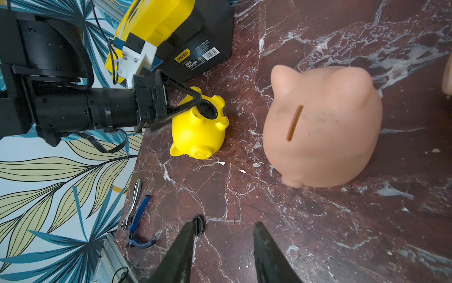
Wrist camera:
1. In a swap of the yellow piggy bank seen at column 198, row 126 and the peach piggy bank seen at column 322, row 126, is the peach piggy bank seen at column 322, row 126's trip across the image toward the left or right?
Left
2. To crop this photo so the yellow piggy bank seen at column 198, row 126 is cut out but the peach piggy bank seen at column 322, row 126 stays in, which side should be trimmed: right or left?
Left
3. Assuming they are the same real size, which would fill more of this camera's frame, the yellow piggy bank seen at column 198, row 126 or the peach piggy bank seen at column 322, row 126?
The peach piggy bank
